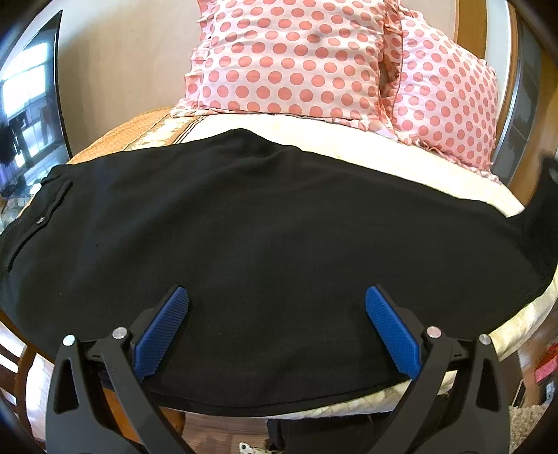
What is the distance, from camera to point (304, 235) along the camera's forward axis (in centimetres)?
15.0

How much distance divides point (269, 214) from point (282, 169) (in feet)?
0.191

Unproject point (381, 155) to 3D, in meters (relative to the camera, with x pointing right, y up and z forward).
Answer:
(0.168, 0.119, 0.309)

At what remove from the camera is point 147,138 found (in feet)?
0.979

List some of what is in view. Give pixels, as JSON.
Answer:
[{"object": "window", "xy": [24, 115]}]

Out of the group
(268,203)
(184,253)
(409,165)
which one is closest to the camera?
(184,253)

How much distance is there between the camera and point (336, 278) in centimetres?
12.8

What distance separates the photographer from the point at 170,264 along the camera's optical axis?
4.64 inches

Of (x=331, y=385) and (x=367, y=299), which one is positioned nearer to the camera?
(x=331, y=385)

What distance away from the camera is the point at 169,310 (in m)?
0.084

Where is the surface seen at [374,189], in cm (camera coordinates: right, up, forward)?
(9.5, 3.9, 19.7)

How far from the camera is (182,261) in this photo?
0.121 meters

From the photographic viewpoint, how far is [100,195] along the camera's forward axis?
0.143 metres

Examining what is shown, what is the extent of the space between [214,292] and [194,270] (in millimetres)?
20

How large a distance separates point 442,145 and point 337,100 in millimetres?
296

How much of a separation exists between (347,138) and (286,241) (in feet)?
0.939

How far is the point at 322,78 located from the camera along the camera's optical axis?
0.357 m

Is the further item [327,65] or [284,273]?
[327,65]
